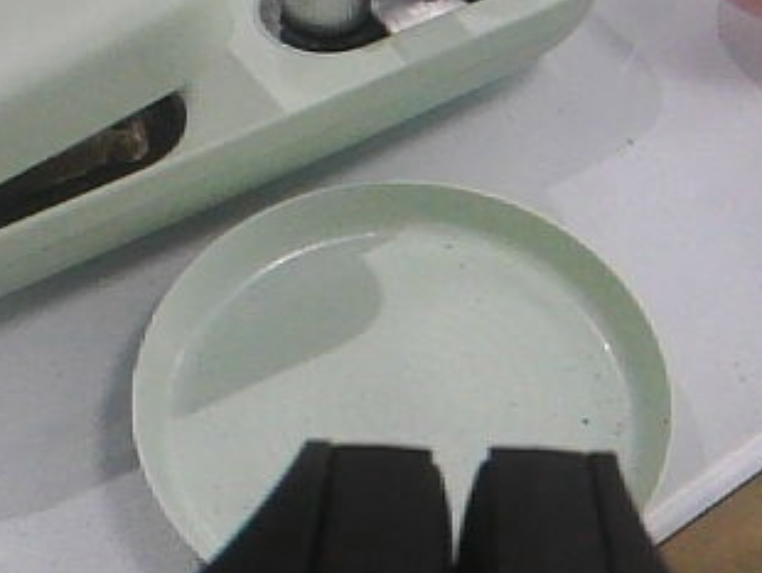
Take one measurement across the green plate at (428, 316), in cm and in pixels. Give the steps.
Actual span ≈ 18.4 cm
Edge pixels: (134, 389), (649, 325)
Span in pixels = sqrt((649 - 134)^2 + (389 - 325)^2) = 519 px
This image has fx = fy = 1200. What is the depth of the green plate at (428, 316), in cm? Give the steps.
Distance = focal length * actual span / span in pixels = 1200 * 18.4 / 519 = 42.5 cm
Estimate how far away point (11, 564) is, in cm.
38.6
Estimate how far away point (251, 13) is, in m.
0.474
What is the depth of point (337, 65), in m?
0.458
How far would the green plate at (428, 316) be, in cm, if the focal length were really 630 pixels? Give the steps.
Distance = focal length * actual span / span in pixels = 630 * 18.4 / 519 = 22.3 cm
